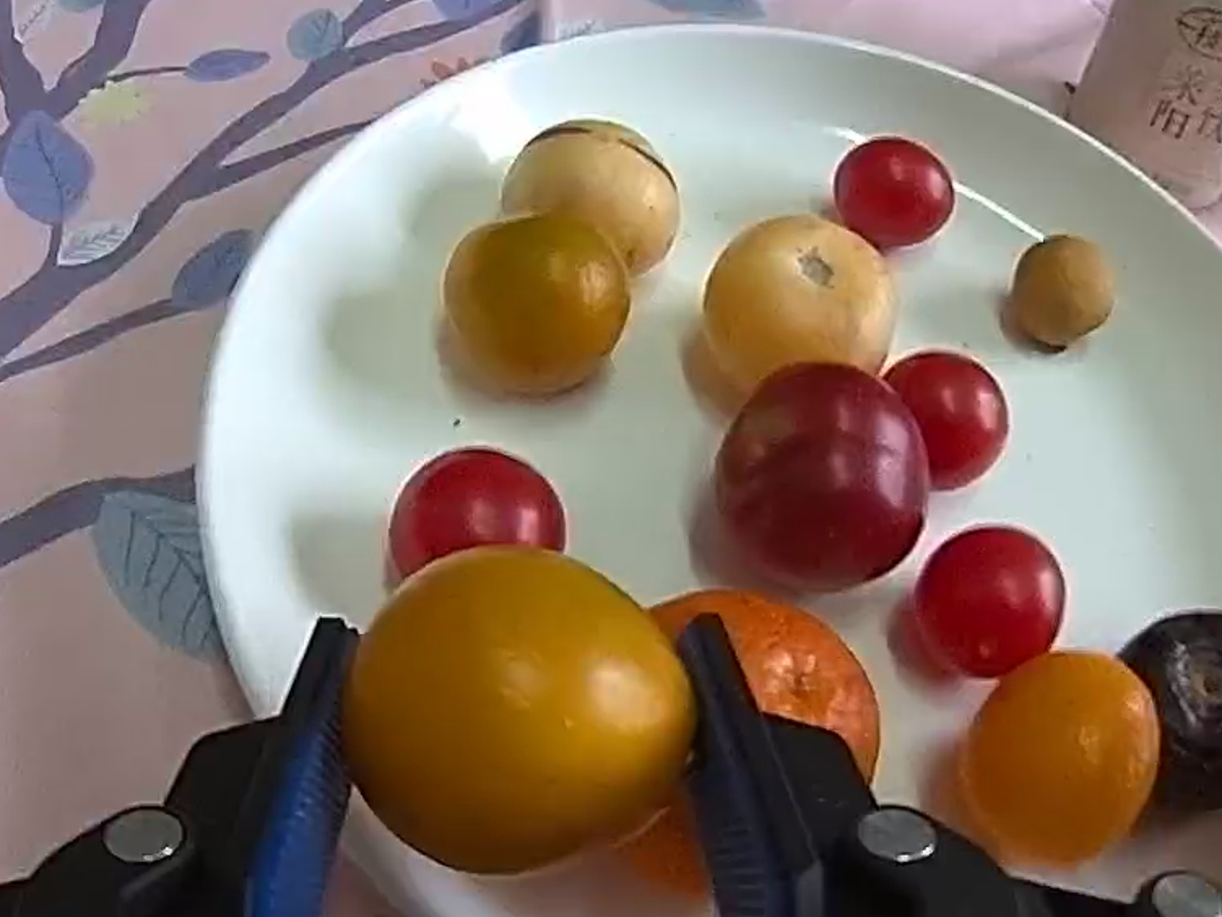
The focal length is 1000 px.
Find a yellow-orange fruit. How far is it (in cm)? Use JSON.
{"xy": [519, 711], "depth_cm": 9.3}
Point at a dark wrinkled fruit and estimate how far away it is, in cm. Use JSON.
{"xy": [1206, 708], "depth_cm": 14.3}
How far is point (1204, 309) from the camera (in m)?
0.216
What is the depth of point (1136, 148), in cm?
27.3
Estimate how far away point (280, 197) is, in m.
0.257
